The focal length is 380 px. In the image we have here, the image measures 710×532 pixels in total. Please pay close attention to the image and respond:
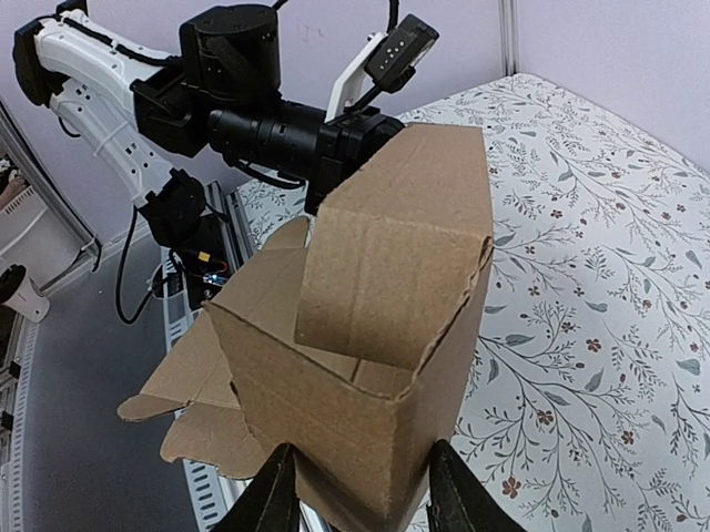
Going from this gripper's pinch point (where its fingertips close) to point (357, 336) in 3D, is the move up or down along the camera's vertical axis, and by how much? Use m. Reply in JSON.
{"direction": "up", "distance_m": 0.032}

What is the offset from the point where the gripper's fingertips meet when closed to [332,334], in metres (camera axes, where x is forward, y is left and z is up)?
(0.012, 0.008, 0.033)

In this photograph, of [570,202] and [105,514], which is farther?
[570,202]

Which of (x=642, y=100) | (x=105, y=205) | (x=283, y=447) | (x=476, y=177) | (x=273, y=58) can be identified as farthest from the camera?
(x=105, y=205)

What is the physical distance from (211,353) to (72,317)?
0.55 metres

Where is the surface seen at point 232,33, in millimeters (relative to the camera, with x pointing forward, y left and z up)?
(195, 76, 142)

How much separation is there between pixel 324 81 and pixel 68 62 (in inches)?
19.07

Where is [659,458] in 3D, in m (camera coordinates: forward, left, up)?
(0.240, -0.282, -0.181)

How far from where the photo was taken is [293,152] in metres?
0.26

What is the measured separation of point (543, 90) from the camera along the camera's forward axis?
2.248ft

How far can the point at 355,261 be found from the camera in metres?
0.10

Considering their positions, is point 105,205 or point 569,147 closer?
point 569,147

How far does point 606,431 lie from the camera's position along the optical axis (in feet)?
0.91

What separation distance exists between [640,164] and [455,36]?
0.47 meters

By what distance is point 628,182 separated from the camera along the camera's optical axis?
0.47 meters

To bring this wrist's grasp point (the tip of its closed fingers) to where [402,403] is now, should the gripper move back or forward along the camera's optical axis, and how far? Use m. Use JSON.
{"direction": "back", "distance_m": 0.030}

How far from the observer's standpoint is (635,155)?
0.50 m

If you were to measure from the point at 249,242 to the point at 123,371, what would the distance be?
0.887 feet

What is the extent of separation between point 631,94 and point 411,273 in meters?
0.73

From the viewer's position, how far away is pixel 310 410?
3.03 inches

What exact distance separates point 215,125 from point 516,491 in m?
0.39

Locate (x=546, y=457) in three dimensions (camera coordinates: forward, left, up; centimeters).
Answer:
(28.1, -17.1, -17.4)

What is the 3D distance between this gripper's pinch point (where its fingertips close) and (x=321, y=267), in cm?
5.4

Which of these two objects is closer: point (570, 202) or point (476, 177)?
point (476, 177)

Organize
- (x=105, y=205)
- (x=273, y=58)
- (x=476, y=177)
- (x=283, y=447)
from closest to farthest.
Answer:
(x=283, y=447) → (x=476, y=177) → (x=273, y=58) → (x=105, y=205)

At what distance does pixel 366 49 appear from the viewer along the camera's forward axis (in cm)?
21.4

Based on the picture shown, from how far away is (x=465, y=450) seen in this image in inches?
12.05
